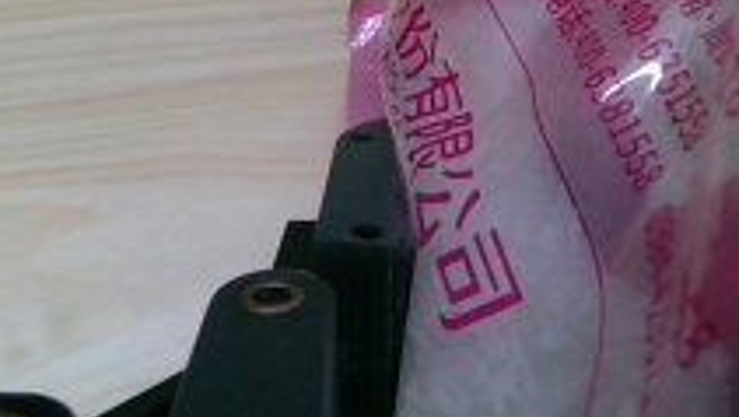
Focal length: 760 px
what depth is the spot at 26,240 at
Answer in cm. 15.5 cm.
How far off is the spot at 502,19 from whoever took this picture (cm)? 10.1 cm.
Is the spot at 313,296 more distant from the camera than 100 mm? No.
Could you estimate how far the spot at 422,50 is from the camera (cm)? 11.4 cm.
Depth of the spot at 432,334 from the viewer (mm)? 86 mm.
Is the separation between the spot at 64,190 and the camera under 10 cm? No.
